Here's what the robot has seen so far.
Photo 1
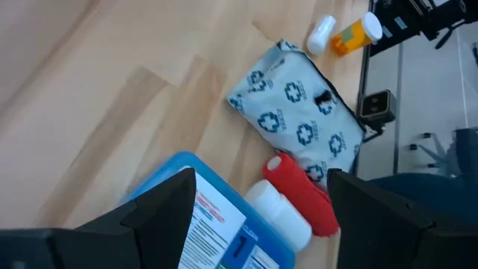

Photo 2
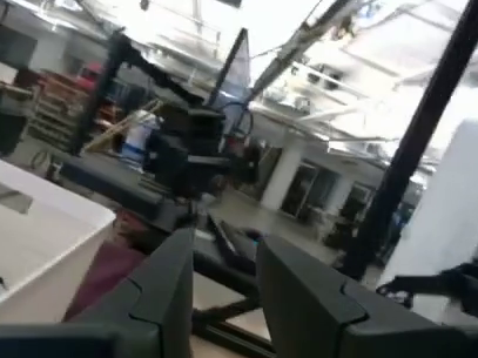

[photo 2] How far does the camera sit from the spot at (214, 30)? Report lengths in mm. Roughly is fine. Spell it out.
four thousand nine hundred eighty-three millimetres
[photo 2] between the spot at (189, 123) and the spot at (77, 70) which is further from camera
the spot at (77, 70)
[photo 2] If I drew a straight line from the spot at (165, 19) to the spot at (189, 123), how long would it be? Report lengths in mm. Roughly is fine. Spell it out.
four thousand eight hundred fifty-seven millimetres
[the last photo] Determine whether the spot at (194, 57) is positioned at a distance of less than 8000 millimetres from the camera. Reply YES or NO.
YES
